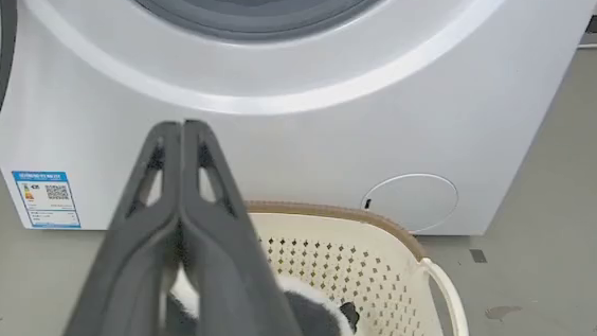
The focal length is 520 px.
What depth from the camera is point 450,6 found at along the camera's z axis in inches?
20.03

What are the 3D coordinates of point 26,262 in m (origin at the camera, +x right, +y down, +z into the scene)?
(-0.356, 0.126, 0.637)

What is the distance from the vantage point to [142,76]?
0.51 m

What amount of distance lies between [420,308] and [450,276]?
8.29 inches

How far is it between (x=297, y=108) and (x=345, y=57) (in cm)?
7.0

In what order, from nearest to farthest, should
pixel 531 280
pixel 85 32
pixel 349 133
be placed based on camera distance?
1. pixel 85 32
2. pixel 349 133
3. pixel 531 280

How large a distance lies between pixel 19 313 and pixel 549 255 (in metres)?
0.69

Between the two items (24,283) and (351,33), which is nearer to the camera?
(351,33)

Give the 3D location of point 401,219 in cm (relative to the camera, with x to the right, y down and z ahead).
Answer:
(12.8, 6.3, 68.9)

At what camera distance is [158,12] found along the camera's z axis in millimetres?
475

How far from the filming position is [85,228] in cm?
64.5

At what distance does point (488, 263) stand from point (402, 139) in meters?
0.26

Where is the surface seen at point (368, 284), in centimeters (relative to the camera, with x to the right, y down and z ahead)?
(7.6, 12.7, 59.9)

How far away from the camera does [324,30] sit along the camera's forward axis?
1.676 feet

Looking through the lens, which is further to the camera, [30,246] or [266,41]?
[30,246]

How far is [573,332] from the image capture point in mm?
681

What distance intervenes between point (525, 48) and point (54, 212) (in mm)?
559

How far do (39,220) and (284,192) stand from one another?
1.051ft

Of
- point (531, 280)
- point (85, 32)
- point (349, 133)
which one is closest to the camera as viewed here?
point (85, 32)

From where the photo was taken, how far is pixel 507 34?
51.7 cm

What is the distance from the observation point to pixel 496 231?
30.69 inches

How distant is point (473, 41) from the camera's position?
20.39 inches

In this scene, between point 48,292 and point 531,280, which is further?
point 531,280
